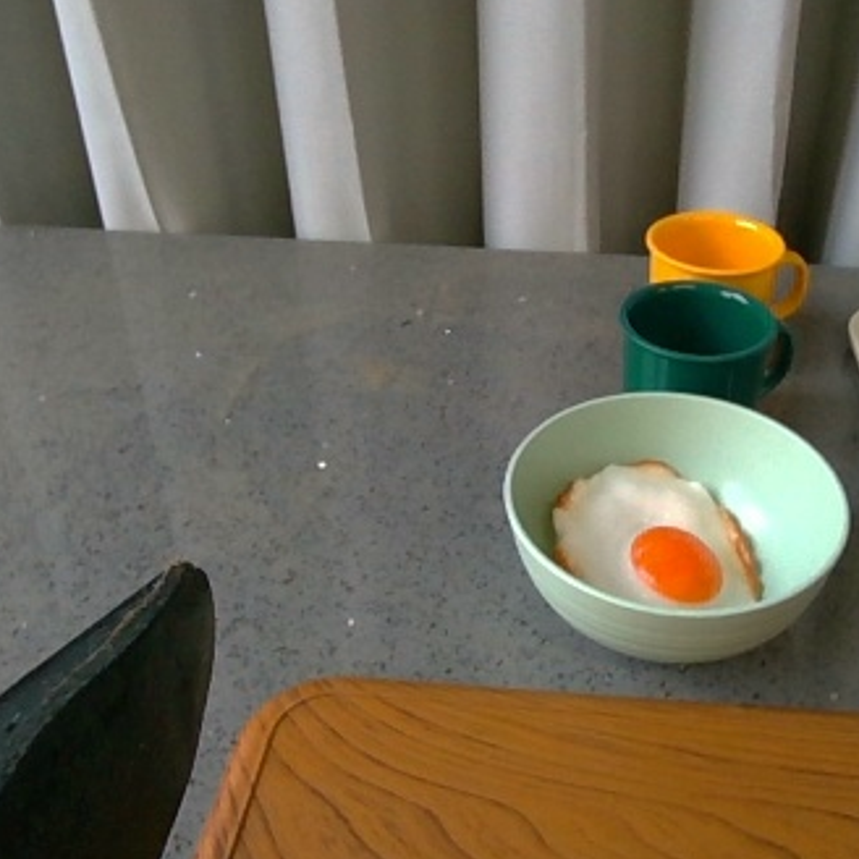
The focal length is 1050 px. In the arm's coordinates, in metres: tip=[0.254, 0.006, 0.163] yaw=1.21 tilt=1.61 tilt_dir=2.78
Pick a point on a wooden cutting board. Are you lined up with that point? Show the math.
Wooden cutting board: pixel (661, 849)
Going straight down, the gripper lands: below the picture
Gap right in the picture ≈ 0.038 m
Gap up in the picture ≈ 0.135 m
Picture right, in the arm's axes = (cos(yaw), sin(yaw)) = (cos(1.21), sin(1.21)) = (0.353, 0.936)
Picture up, in the arm's axes = (-sin(yaw), cos(yaw)) = (-0.936, 0.353)
Move = gap right × picture right + gap up × picture up = 0.038 × (0.353, 0.936) + 0.135 × (-0.936, 0.353) = (-0.113, 0.083) m
Target = tip + move = (0.254, 0.006) + (-0.113, 0.083) = (0.141, 0.089) m
Length of the move = √((-0.113)² + 0.083²) = 0.140 m
Lined up (within 0.02 m)? 0.140 ≥ 0.02, so no
